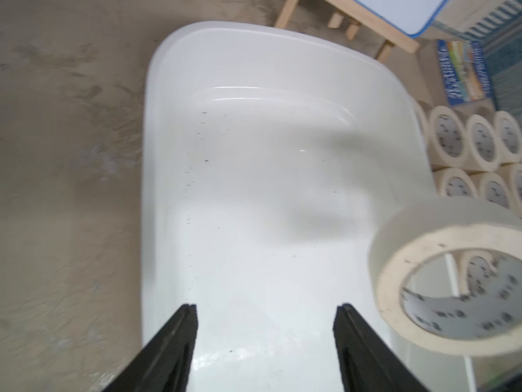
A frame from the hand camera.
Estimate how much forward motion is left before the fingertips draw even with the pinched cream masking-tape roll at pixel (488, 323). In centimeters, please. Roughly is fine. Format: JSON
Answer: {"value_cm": 4}
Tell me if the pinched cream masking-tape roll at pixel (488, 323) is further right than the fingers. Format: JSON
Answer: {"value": true}
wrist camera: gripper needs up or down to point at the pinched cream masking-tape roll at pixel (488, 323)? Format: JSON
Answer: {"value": "down"}
